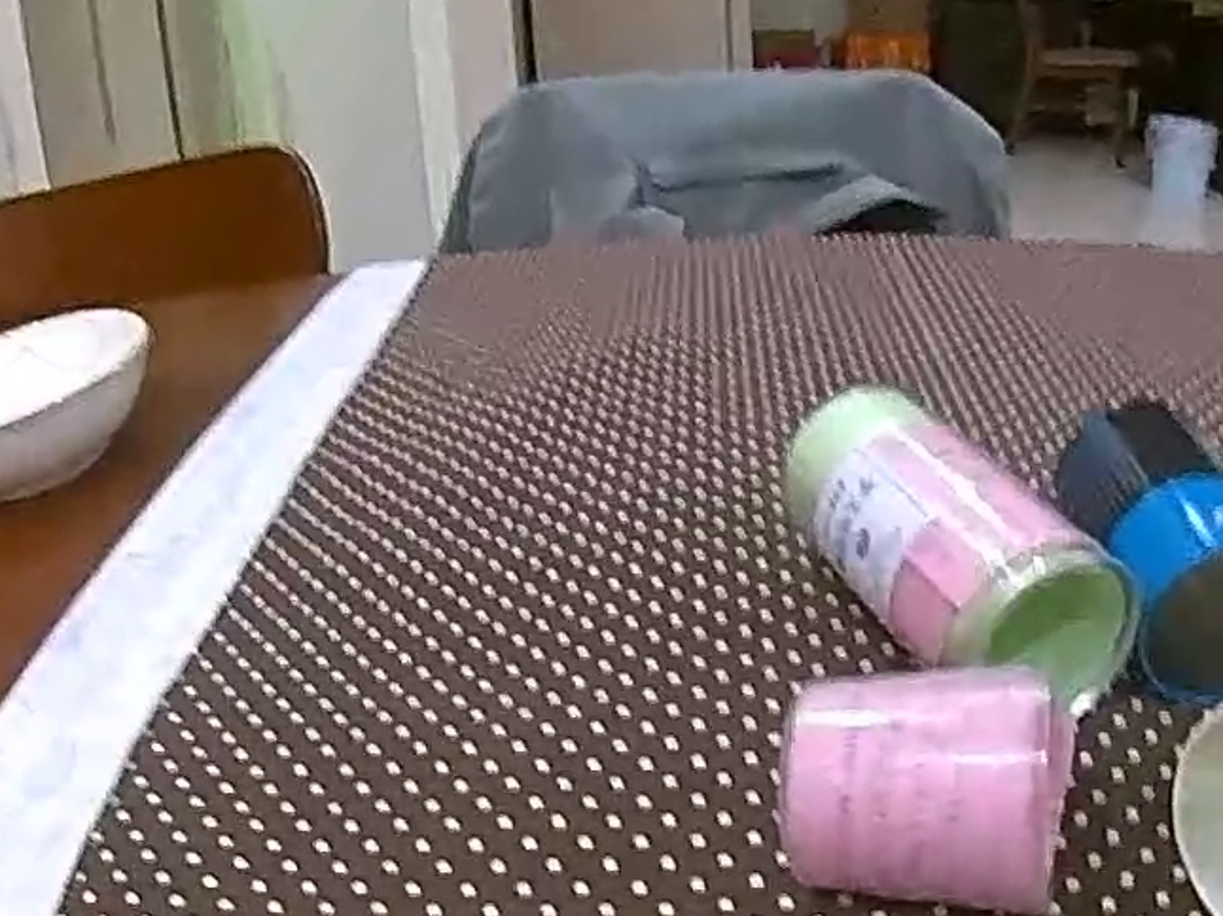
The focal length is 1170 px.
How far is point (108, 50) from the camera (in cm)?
184.5
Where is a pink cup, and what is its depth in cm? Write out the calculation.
Location: (924, 788)
Endpoints: (784, 761), (1062, 795)
Apparent size = sqrt((1062 - 784)^2 + (795 - 761)^2) = 280 px
Physical size ≈ 6.9 cm
Depth = focal length * physical size / apparent size = 1170 * 6.9 / 280 = 28.8 cm
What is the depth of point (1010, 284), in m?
0.723
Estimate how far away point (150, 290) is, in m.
0.898
